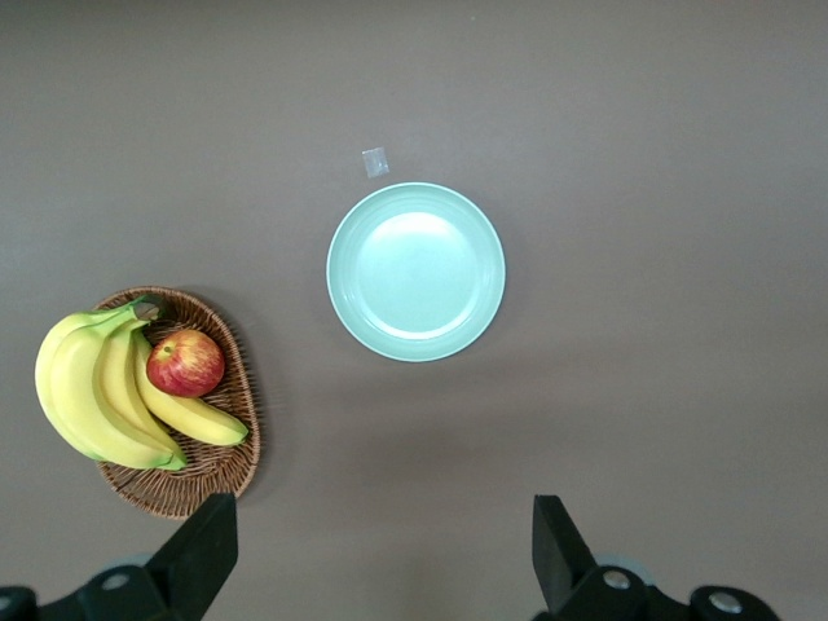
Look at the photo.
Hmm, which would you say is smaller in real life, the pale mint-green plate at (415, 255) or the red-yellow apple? The red-yellow apple
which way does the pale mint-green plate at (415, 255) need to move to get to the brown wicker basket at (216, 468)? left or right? Left
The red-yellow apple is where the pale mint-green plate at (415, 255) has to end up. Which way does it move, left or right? Left
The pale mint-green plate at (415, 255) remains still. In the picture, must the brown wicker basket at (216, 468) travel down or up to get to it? Up
